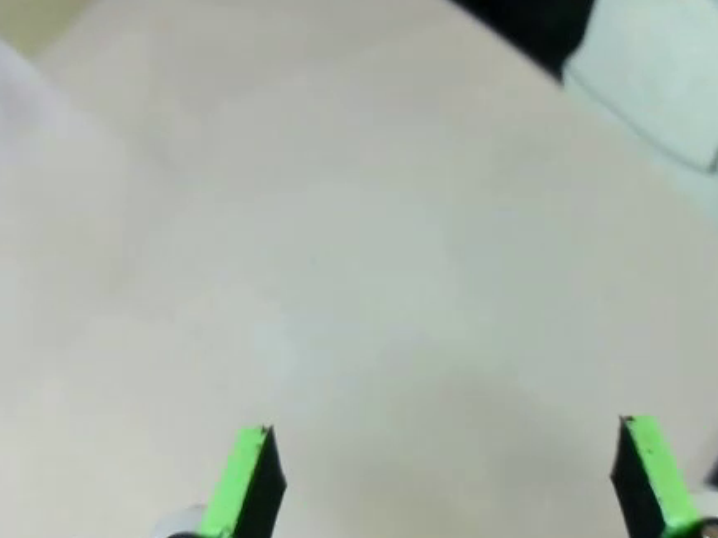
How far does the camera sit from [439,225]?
0.39 metres

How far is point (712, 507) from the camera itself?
0.34m

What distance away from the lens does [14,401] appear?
1.262 feet

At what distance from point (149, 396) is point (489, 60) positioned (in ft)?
1.09

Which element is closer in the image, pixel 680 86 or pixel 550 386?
pixel 550 386

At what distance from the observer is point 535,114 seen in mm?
399

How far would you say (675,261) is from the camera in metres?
0.38

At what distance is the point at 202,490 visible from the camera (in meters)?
0.37

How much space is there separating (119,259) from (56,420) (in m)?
0.12

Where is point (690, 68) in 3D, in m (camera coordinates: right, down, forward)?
(0.872, -0.545, 1.370)

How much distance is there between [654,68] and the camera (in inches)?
54.00

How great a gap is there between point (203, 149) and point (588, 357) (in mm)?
297

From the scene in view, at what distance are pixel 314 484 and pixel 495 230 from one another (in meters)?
0.20

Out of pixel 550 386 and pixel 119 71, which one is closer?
pixel 550 386

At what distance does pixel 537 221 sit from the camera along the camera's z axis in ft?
1.27

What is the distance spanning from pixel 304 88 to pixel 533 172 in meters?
0.17

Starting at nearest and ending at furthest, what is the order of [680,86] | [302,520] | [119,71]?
[302,520] < [119,71] < [680,86]

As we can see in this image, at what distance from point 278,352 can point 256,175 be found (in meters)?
0.12

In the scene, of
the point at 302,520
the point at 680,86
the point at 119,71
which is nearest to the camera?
the point at 302,520

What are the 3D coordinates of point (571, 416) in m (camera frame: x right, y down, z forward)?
(0.136, 0.096, 0.363)

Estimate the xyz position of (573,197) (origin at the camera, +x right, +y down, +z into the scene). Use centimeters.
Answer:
(14.5, -4.9, 38.8)

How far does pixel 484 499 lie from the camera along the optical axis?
1.171 ft

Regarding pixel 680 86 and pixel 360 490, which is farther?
pixel 680 86
